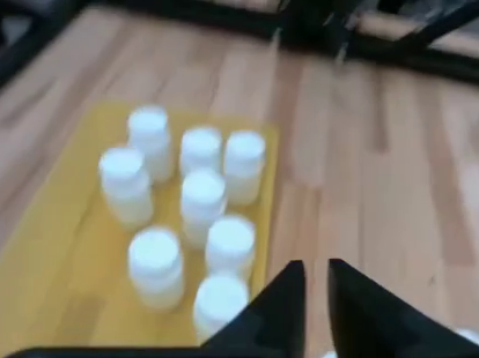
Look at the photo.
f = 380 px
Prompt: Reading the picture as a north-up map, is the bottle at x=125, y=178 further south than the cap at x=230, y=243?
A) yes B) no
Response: B) no

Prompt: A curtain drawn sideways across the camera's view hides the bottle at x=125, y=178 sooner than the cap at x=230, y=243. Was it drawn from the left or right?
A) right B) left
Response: B) left

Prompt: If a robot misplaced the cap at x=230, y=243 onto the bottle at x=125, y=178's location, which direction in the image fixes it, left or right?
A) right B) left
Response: A) right

